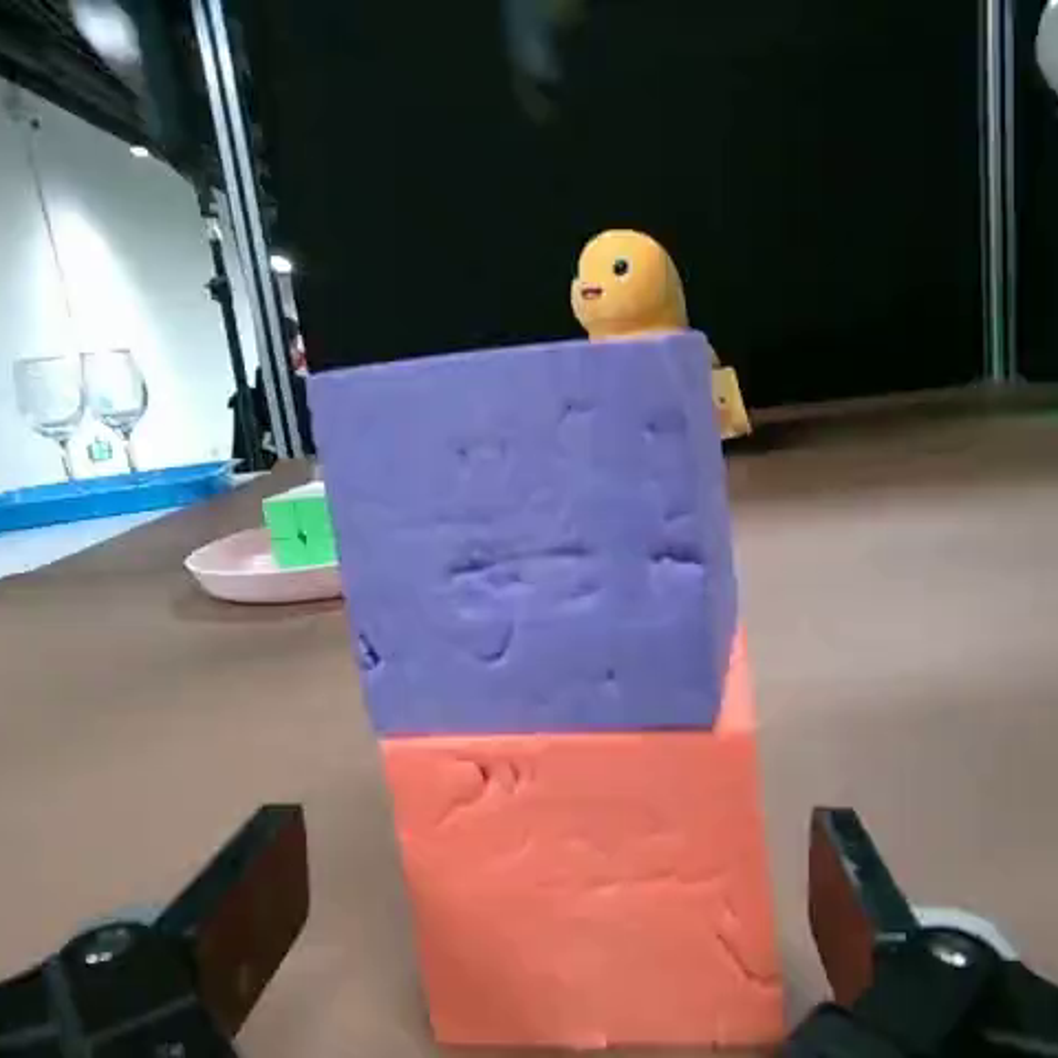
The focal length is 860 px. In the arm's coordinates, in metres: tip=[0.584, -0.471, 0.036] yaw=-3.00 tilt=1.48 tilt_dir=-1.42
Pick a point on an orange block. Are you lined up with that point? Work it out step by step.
Orange block: pixel (574, 913)
Where the gripper would land if lowered straight down: (593, 997)
Gap right in the image ≈ 0.001 m
Gap up in the image ≈ -0.014 m (measured in the arm's xy plane; from this camera angle, the point appears above the landing spot)
Image right, in the arm's axes = (cos(yaw), sin(yaw)) = (cos(-3.00), sin(-3.00)) = (-0.990, -0.141)
Image up, in the arm's axes = (-sin(yaw), cos(yaw)) = (0.141, -0.990)
Move = gap right × image right + gap up × image up = 0.001 × (-0.990, -0.141) + (-0.014) × (0.141, -0.990) = (-0.003, 0.014) m
New position = tip + move = (0.584, -0.471) + (-0.003, 0.014) = (0.581, -0.457) m
Length of the move = √((-0.003)² + 0.014²) = 0.014 m
Lined up (within 0.02 m)? 0.014 < 0.02, so yes
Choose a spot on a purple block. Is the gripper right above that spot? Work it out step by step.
Purple block: pixel (530, 541)
Where the gripper would land if lowered straight down: (593, 997)
Gap right in the image ≈ 0.003 m
Gap up in the image ≈ -0.014 m (measured in the arm's xy plane; from this camera angle, the point appears above the landing spot)
Image right, in the arm's axes = (cos(yaw), sin(yaw)) = (cos(-3.00), sin(-3.00)) = (-0.990, -0.141)
Image up, in the arm's axes = (-sin(yaw), cos(yaw)) = (0.141, -0.990)
Move = gap right × image right + gap up × image up = 0.003 × (-0.990, -0.141) + (-0.014) × (0.141, -0.990) = (-0.005, 0.013) m
New position = tip + move = (0.584, -0.471) + (-0.005, 0.013) = (0.579, -0.458) m
Length of the move = √((-0.005)² + 0.013²) = 0.014 m
Lined up (within 0.02 m)? 0.014 < 0.02, so yes
